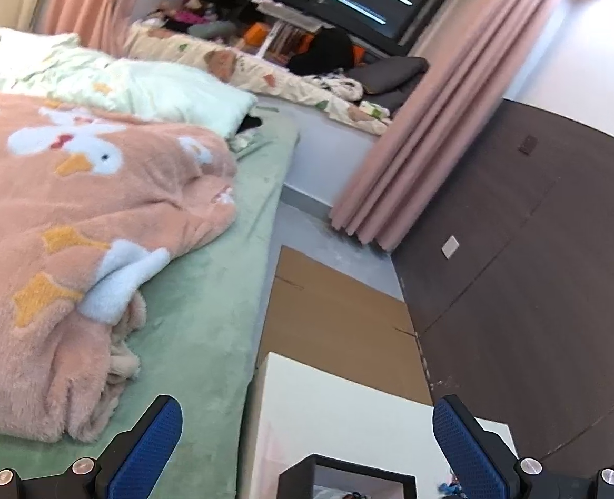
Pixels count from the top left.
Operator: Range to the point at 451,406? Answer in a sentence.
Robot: In camera coordinates, the point at 451,406 has a depth of 89 mm.
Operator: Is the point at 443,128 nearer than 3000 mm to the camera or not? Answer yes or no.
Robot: yes
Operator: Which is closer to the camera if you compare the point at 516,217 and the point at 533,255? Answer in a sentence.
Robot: Depth-wise, of the point at 516,217 and the point at 533,255, the nearer is the point at 533,255.
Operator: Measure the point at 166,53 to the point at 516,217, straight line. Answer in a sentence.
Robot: Going straight from the point at 166,53 to the point at 516,217 covers 1762 mm.
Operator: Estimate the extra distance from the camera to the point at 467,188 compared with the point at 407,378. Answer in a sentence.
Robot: The point at 467,188 sits deeper in the scene than the point at 407,378, by 354 mm.
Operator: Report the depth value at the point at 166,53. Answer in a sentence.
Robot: The camera sees the point at 166,53 at a depth of 1341 mm.
